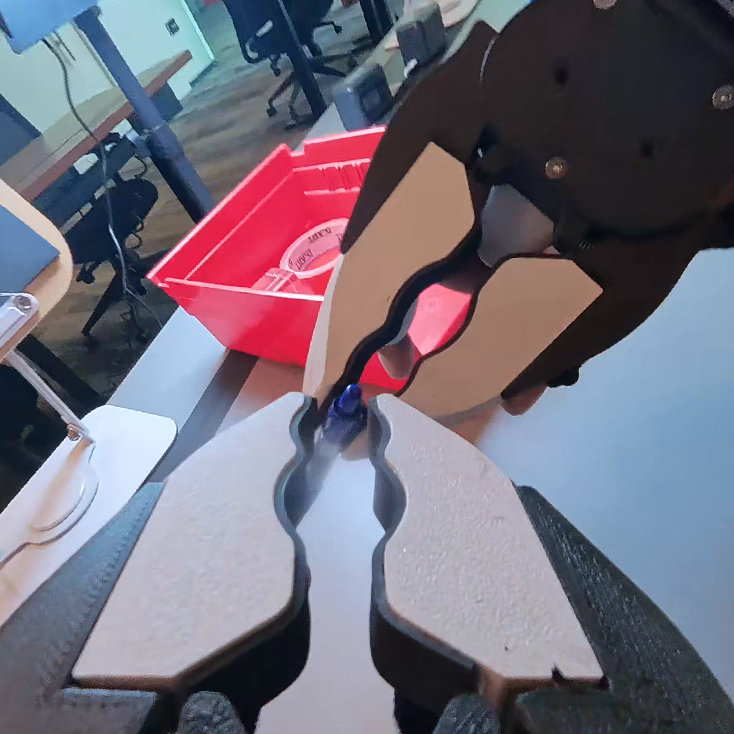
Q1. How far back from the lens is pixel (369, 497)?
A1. Roughly 33.4 centimeters

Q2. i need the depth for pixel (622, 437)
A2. Roughly 29.8 centimeters

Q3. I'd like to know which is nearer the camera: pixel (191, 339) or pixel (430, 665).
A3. Pixel (430, 665)

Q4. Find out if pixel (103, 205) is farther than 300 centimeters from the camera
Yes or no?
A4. No

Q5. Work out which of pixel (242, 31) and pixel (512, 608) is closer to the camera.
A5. Pixel (512, 608)

